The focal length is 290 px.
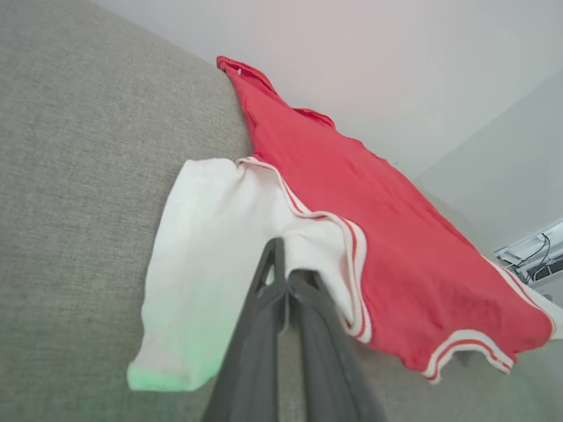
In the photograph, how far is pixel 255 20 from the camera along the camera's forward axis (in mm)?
428

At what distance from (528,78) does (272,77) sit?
0.569 m

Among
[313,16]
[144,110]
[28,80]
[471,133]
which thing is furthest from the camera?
[471,133]

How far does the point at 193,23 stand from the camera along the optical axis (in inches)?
16.51

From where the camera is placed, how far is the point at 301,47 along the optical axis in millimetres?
474

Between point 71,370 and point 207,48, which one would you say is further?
point 207,48

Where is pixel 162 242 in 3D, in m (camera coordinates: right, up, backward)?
(-0.063, -0.017, -0.155)

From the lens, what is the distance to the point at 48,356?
0.112 m

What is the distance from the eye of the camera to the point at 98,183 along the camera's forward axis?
0.526 feet

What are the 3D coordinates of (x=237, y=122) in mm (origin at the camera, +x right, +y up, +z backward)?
(-41, 82, -270)

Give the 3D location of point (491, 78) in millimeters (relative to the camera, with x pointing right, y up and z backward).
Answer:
(444, 280, -589)

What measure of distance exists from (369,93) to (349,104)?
0.042m

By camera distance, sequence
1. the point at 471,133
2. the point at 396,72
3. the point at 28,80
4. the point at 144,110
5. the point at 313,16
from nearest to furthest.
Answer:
the point at 28,80 → the point at 144,110 → the point at 313,16 → the point at 396,72 → the point at 471,133

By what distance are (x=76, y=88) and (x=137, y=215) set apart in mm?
105

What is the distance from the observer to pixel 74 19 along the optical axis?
0.766 ft

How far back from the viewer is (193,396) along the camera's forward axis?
0.131 metres

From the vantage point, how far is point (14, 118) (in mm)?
154

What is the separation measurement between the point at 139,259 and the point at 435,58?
0.615m

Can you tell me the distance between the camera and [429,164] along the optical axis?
79.9 cm

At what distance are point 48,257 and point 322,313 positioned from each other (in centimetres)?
12.8

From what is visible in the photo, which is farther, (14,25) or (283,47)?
(283,47)

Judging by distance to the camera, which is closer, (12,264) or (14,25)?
(12,264)

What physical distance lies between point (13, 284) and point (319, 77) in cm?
52.5
